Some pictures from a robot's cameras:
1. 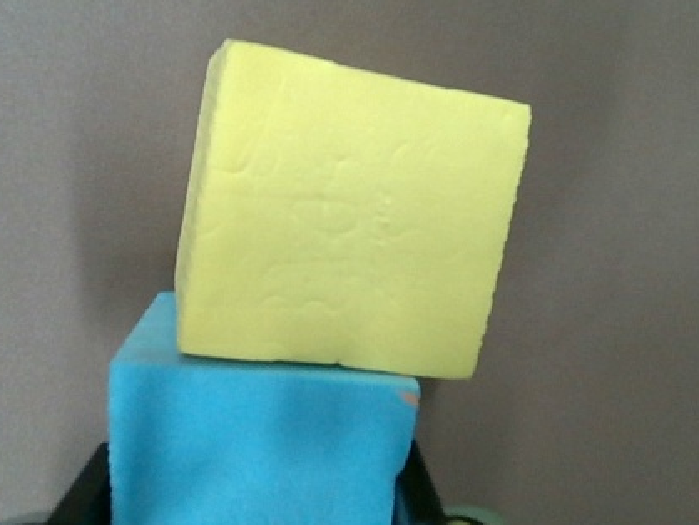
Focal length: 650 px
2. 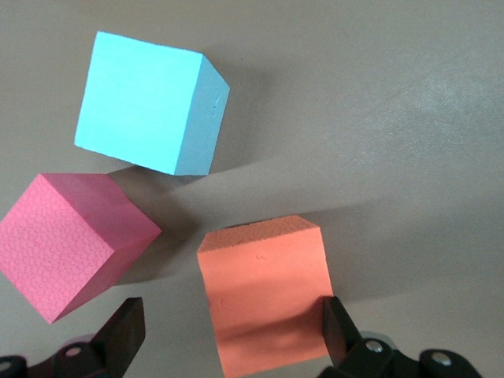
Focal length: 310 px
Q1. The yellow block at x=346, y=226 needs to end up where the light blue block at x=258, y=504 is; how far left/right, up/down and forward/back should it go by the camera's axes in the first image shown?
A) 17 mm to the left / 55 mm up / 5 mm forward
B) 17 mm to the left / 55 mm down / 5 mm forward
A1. B

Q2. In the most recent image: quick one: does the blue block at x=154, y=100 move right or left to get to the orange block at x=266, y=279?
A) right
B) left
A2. A

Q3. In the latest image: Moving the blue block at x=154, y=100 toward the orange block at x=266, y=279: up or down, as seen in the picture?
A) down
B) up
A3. A

